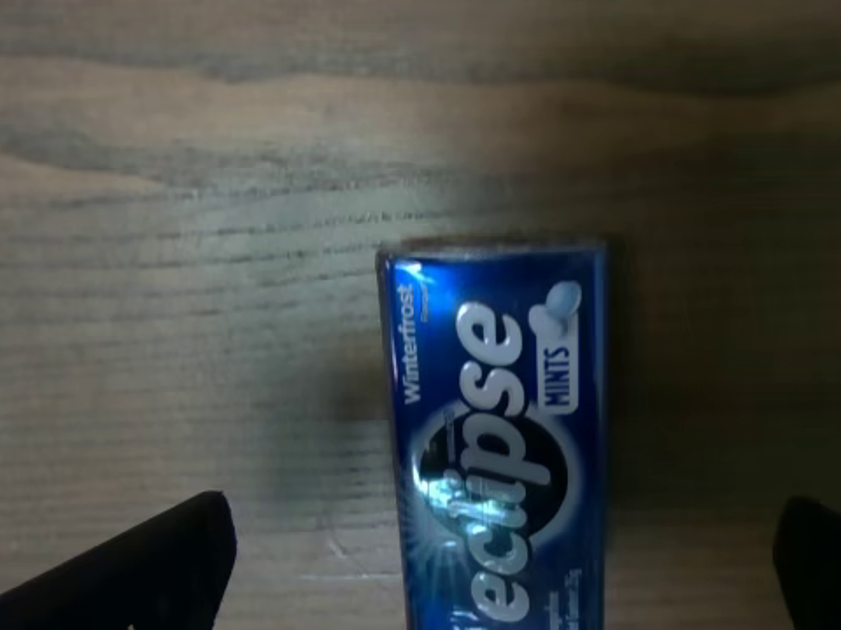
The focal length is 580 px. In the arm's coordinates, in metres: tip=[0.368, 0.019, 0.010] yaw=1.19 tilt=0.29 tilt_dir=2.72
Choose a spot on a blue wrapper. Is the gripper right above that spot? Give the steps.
Blue wrapper: at (494, 312)
Where the gripper would land: (509, 488)
Gap right in the picture ≈ -0.003 m
Gap up in the picture ≈ 0.032 m
Picture right, in the arm's axes = (cos(yaw), sin(yaw)) = (cos(1.19), sin(1.19)) = (0.372, 0.928)
Picture up, in the arm's axes = (-sin(yaw), cos(yaw)) = (-0.928, 0.372)
Move = gap right × picture right + gap up × picture up = -0.003 × (0.372, 0.928) + 0.032 × (-0.928, 0.372) = (-0.031, 0.009) m
New position = tip + move = (0.368, 0.019) + (-0.031, 0.009) = (0.337, 0.028) m
Distance to move = √((-0.031)² + 0.009²) = 0.032 m
Lined up (within 0.02 m)? 0.032 ≥ 0.02, so no
